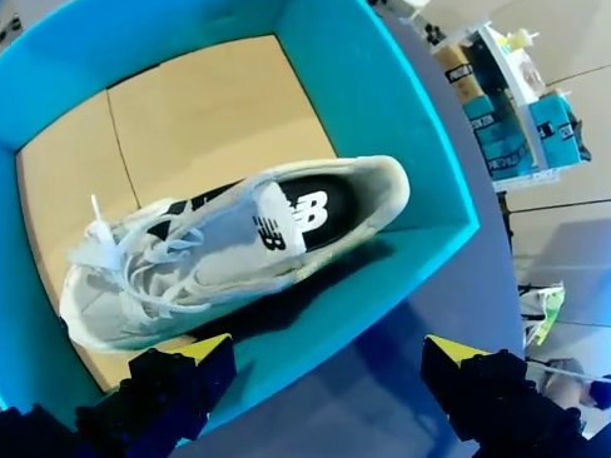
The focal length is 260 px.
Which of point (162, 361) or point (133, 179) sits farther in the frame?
point (133, 179)

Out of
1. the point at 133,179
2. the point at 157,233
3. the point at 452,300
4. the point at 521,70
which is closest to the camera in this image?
the point at 157,233

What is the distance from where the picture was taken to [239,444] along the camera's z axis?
220 mm

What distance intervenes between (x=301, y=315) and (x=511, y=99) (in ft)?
5.35

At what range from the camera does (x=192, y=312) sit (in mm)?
132

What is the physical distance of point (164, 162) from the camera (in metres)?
0.22

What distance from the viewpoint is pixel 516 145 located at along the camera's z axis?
0.93m

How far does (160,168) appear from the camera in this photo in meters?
0.22

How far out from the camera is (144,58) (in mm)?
195

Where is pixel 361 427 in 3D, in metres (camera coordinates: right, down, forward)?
(0.069, 0.265, 0.274)

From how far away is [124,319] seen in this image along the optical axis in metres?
0.14

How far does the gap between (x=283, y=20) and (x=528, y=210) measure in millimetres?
1956

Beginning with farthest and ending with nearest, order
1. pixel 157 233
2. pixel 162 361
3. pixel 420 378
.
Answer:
pixel 420 378 > pixel 157 233 > pixel 162 361

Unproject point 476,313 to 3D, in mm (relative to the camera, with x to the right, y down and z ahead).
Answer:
(292, 143, 367)

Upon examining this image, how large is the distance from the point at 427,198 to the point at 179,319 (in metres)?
0.20

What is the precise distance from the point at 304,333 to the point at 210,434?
209 millimetres

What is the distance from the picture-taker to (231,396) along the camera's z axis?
10.8cm

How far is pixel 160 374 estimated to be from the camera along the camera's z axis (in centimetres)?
6.4

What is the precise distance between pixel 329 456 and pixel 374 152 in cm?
37.7

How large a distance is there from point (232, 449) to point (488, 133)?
1401mm

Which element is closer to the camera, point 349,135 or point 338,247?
point 338,247

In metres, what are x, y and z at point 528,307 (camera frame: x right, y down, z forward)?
(1.092, 0.374, 0.909)

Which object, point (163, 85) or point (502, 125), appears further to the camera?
point (502, 125)
